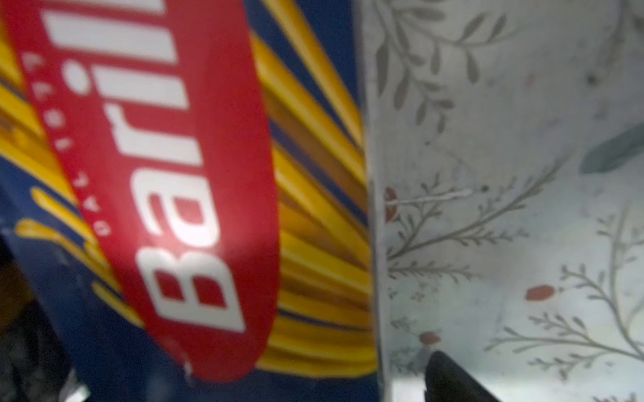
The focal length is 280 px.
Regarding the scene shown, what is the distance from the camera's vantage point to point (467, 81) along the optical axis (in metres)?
0.076

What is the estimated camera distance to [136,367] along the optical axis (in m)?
0.051

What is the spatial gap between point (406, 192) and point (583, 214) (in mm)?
52

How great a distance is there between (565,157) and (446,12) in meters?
0.050

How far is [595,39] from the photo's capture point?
0.075 meters

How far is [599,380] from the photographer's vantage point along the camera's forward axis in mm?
108

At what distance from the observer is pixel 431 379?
0.093m

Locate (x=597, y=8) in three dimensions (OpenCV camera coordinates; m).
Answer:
(0.063, -0.042, 0.073)

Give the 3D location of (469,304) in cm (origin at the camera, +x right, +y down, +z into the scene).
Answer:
(4.8, 3.2, 9.6)

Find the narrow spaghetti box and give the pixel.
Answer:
(169, 182)

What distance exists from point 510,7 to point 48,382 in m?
0.145

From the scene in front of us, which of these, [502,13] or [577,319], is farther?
[577,319]

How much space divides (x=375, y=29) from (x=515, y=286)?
8.4 cm

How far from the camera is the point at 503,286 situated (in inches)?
3.72

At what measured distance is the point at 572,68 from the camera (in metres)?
0.077

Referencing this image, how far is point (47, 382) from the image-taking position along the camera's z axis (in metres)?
0.064
